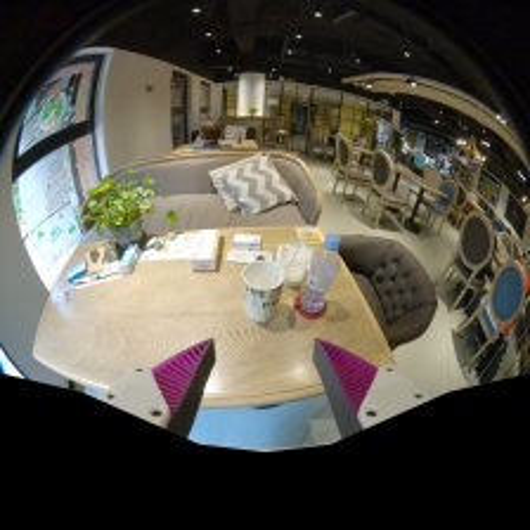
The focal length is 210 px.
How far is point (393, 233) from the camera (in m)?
2.322
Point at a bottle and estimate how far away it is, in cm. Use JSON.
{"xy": [325, 263], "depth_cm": 40.7}
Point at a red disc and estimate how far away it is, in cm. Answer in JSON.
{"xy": [299, 308], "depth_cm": 52.7}
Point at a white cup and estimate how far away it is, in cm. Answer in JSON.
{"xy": [261, 280], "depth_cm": 48.1}
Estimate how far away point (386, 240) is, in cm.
93.3
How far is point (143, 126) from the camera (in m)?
1.834
